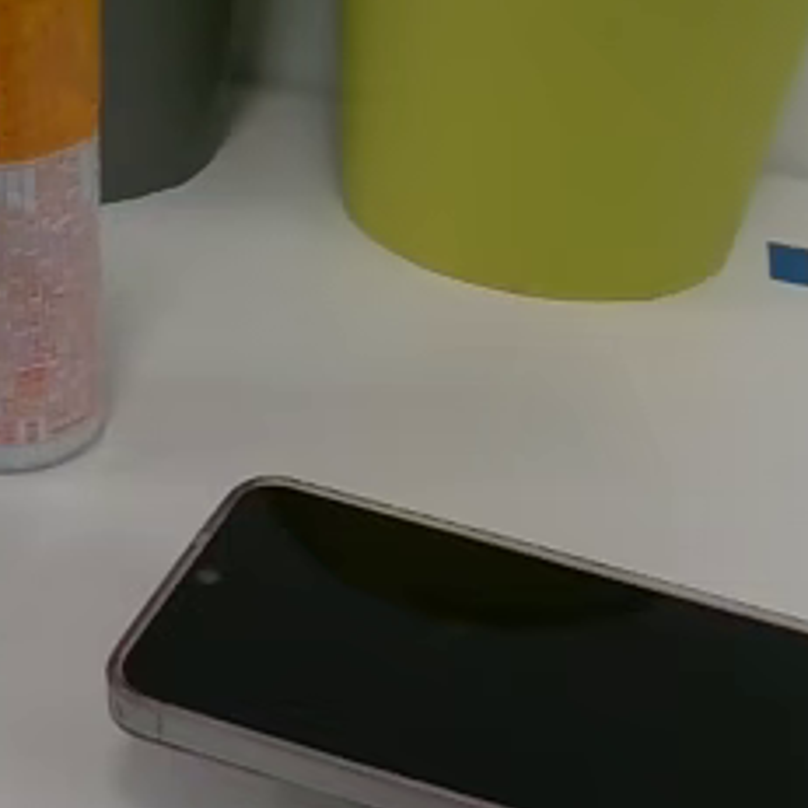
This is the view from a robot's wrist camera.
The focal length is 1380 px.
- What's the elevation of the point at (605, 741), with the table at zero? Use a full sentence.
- Measured up from the table, the point at (605, 741) is at 39 mm.
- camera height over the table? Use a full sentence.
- The lens's height over the table is 215 mm.
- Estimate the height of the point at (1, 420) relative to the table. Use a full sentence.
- Relative to the table, the height of the point at (1, 420) is 19 mm.
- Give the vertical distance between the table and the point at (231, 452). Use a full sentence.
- The point at (231, 452) is 0 mm above the table.
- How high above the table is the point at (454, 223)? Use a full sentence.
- Measured up from the table, the point at (454, 223) is at 20 mm.
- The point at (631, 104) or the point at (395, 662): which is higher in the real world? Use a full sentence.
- Of the point at (631, 104) and the point at (395, 662), the point at (631, 104) is higher.
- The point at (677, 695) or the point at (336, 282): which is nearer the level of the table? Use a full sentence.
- Of the point at (677, 695) and the point at (336, 282), the point at (336, 282) is lower.
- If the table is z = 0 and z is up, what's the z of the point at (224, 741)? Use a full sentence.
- Relative to the table, the height of the point at (224, 741) is 35 mm.
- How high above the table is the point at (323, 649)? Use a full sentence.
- The point at (323, 649) is 38 mm above the table.
